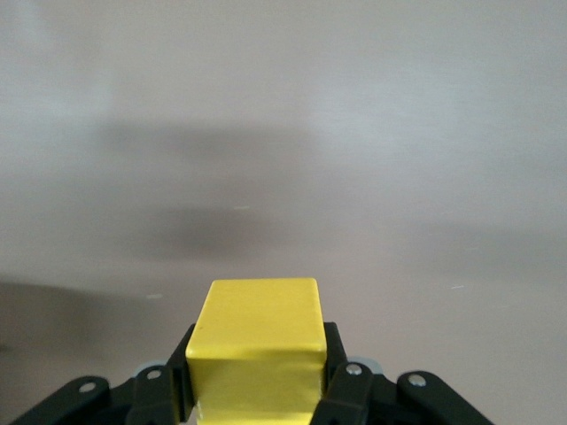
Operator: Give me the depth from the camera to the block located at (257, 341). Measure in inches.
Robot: About 4.9 inches.
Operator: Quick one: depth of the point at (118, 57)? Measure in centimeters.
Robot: The depth is 34.8 centimeters.
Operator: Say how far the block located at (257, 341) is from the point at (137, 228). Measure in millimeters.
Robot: Estimated: 310 millimeters.
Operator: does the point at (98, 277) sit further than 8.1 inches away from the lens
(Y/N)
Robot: Y
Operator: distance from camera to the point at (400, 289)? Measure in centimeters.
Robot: Approximately 38.7 centimeters.
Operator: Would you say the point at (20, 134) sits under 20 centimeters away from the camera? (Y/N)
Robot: N
